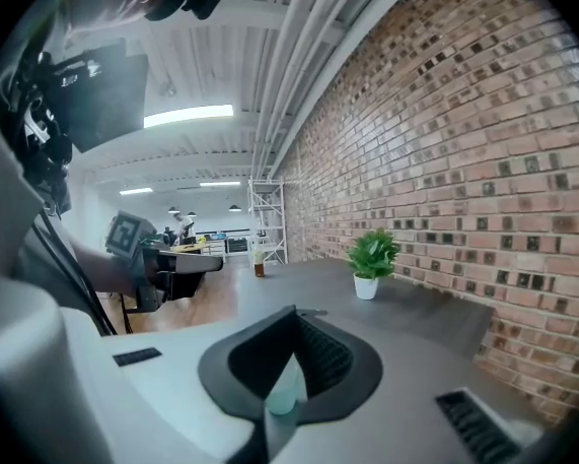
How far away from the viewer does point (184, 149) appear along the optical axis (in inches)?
115.21

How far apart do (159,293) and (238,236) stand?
4860 mm

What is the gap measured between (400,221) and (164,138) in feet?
12.97

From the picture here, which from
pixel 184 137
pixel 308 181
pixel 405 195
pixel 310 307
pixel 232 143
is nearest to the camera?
pixel 310 307

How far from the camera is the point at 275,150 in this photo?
11.229 feet

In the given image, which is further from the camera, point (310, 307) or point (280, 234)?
point (280, 234)

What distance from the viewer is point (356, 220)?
1.01 m

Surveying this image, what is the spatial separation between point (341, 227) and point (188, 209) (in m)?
4.84

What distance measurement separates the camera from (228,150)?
11.001 feet

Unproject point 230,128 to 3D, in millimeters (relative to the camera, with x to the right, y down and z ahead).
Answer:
(-965, -1671, 2122)

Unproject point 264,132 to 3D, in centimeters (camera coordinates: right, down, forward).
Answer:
(-41.1, -157.5, 216.3)

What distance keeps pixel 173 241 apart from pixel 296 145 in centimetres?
338.7

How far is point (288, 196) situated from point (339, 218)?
150.3cm

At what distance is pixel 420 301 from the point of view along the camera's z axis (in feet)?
1.51

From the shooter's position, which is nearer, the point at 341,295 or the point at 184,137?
the point at 341,295

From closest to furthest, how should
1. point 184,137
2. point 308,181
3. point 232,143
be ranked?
point 308,181
point 184,137
point 232,143

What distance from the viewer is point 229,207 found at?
15.245ft

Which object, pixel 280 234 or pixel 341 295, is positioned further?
pixel 280 234

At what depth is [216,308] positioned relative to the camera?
189.7 centimetres

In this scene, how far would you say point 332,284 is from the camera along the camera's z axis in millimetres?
757

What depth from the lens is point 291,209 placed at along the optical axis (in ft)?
8.00

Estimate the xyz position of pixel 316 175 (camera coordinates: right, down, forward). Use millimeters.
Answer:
(281, -587, 1510)

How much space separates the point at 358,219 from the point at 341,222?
0.21 meters
